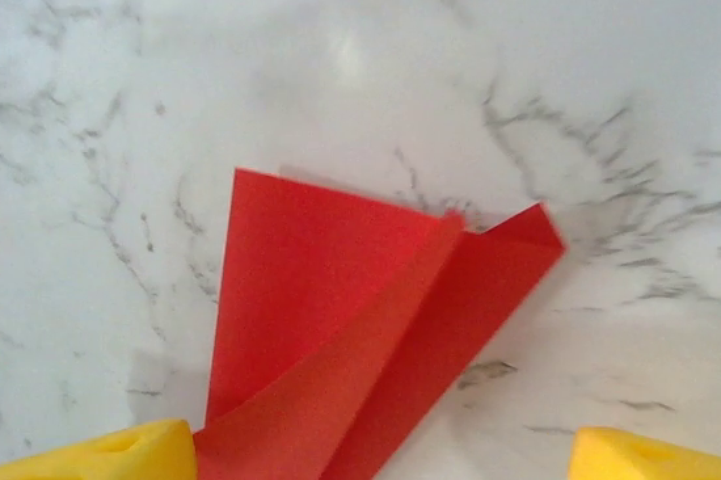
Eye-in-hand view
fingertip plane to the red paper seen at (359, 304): 4 centimetres
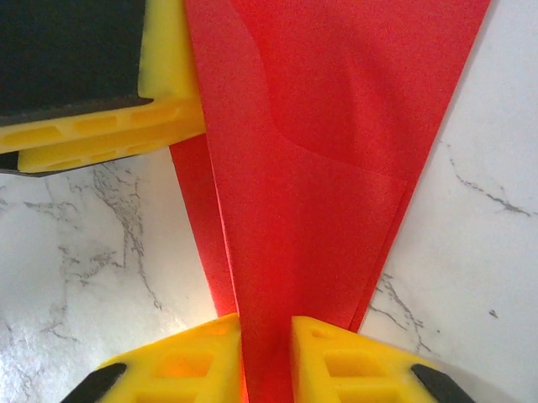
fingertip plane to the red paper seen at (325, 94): 4 centimetres
